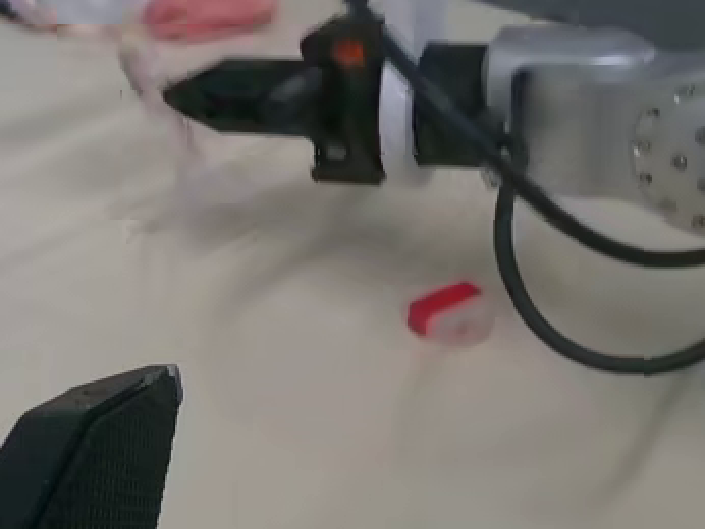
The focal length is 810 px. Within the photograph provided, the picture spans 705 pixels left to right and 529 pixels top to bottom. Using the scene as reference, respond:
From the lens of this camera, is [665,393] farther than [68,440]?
Yes

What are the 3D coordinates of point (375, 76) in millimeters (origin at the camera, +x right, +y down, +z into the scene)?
(9, -70, 305)

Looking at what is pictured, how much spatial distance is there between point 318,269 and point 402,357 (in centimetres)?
6.6

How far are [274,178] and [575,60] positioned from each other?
184 millimetres

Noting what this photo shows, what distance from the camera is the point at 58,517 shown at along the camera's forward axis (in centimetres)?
6.7

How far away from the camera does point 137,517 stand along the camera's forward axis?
0.283ft

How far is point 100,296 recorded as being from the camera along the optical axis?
0.333 metres

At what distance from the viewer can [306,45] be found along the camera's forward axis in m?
0.318

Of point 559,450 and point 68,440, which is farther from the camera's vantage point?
point 559,450

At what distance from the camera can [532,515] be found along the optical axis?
0.810 ft

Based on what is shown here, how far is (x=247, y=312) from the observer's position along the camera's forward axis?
32.7 centimetres

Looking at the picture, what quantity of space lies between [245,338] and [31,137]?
0.209m

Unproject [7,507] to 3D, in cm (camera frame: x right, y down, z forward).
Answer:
(-2.9, 2.0, 6.6)

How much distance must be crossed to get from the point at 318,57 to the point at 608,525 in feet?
0.648

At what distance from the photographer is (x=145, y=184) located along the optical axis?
0.408 metres

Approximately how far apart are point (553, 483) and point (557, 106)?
0.426ft

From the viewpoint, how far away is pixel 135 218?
383 millimetres

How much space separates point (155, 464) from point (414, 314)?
0.231 meters

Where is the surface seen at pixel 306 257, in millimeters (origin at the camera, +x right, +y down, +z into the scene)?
(-20, -3, 361)

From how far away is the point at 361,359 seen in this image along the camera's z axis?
12.03 inches

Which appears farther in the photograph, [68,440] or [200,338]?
[200,338]
